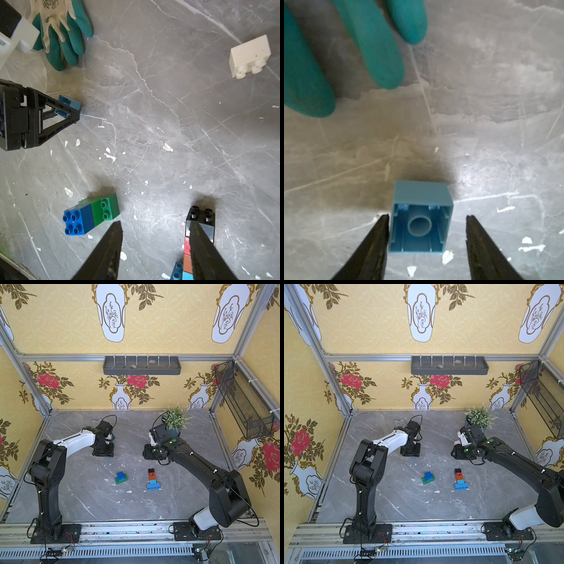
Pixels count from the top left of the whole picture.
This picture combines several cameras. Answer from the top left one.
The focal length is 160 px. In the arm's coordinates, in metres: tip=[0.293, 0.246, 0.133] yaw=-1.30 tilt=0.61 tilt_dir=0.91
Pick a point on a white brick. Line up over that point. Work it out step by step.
White brick: pixel (248, 56)
Spot straight below the gripper: (189, 182)
Offset right in the picture ≈ 0.064 m
Offset up in the picture ≈ 0.131 m
Picture right, in the arm's axes = (cos(yaw), sin(yaw)) = (cos(-1.30), sin(-1.30)) = (0.267, -0.964)
Picture up, in the arm's axes = (-sin(yaw), cos(yaw)) = (0.964, 0.267)
Move = offset right · picture right + offset up · picture up = 0.064 · (0.267, -0.964) + 0.131 · (0.964, 0.267) = (0.143, -0.027) m
New position = tip + move = (0.293, 0.246) + (0.143, -0.027) = (0.436, 0.219) m
Length of the move = √(0.143² + (-0.027)²) = 0.146 m
Lined up already (within 0.02 m)? 0.146 ≥ 0.02, so no
